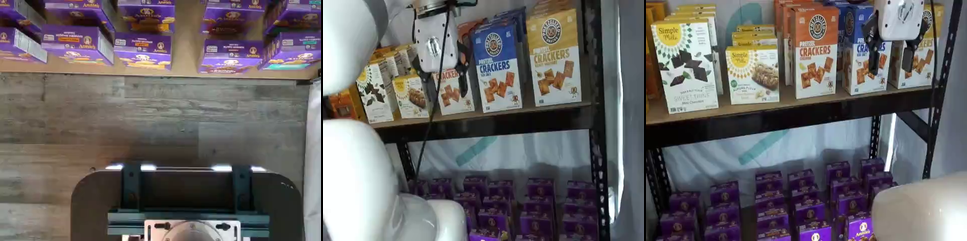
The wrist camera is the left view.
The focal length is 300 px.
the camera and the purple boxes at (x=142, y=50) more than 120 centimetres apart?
No.
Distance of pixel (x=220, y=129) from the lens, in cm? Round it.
Approx. 100 centimetres.
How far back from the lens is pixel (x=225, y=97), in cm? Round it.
Approx. 100 centimetres.
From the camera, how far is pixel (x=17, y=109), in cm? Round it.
Approx. 103 centimetres.
